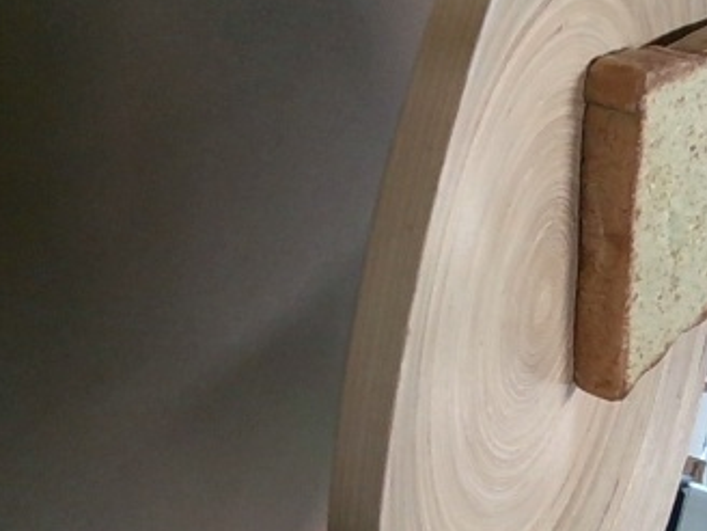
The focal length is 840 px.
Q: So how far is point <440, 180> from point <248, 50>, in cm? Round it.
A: Estimated: 17 cm.
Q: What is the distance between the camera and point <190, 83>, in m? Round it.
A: About 0.25 m from the camera.
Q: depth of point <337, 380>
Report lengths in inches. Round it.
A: It's 15 in away.
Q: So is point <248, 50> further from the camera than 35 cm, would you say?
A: No.
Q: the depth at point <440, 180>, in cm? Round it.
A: That's 11 cm.
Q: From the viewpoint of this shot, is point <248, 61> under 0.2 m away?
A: No.
